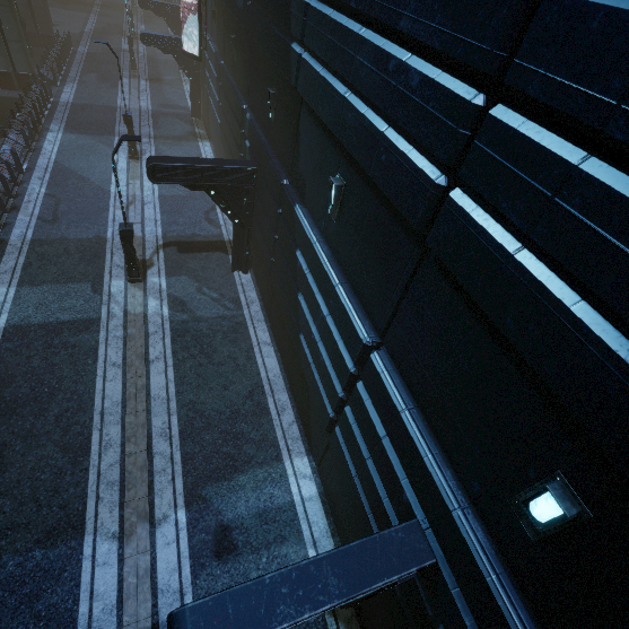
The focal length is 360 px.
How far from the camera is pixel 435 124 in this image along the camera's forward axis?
4.35 m

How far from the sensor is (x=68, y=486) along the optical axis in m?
9.36

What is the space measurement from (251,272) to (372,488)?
37.2 ft

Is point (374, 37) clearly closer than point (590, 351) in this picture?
No

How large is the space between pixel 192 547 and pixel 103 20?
55896 millimetres

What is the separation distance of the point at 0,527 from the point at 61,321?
6.43m

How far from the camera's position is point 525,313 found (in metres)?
3.50

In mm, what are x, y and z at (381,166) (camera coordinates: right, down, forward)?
(1032, -2292, 5534)

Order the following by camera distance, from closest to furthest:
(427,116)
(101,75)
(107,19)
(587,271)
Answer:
(587,271) < (427,116) < (101,75) < (107,19)

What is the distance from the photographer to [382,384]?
624 cm

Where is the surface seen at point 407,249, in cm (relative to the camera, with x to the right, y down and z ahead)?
(142, -101, 551)

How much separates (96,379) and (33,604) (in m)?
5.52

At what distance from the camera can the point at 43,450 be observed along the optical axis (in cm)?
982

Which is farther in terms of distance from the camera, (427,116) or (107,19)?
(107,19)

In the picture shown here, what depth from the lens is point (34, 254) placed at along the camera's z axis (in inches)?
573

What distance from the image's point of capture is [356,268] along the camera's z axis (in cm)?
711

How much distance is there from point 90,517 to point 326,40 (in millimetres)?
11878

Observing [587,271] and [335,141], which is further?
[335,141]

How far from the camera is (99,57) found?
32.6 metres

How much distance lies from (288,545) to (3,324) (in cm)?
1150

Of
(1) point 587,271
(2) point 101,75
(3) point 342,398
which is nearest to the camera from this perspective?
(1) point 587,271

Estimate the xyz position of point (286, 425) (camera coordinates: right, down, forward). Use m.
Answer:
(-0.90, 3.52, 11.60)

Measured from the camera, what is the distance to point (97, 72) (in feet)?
97.6
